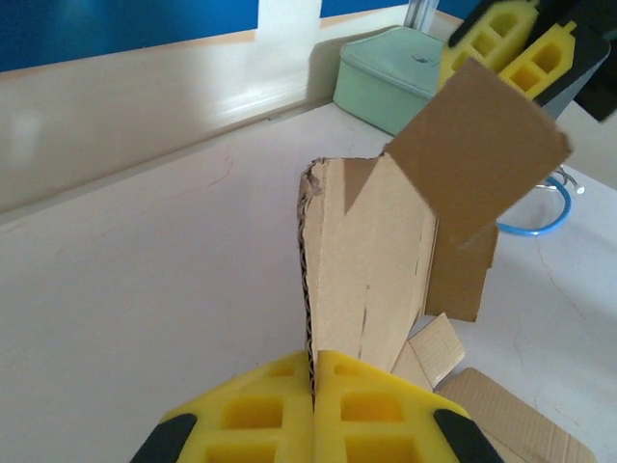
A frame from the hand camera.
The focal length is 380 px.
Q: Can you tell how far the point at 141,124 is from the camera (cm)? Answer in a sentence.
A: The point at 141,124 sits about 48.1 centimetres away.
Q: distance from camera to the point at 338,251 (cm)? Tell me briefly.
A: Close to 11.9 centimetres.
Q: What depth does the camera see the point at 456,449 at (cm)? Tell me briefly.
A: 5.4 centimetres from the camera.
